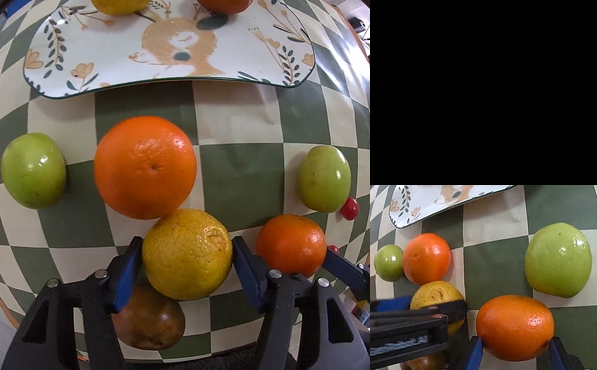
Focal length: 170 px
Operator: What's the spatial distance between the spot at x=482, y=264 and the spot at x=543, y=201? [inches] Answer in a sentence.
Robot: The spot at x=543, y=201 lies at a distance from the spot at x=482, y=264 of about 3.8 inches.
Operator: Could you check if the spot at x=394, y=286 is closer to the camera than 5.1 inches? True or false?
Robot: False
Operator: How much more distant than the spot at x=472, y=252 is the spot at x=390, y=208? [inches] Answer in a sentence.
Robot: The spot at x=390, y=208 is more remote from the camera than the spot at x=472, y=252 by 2.2 inches.
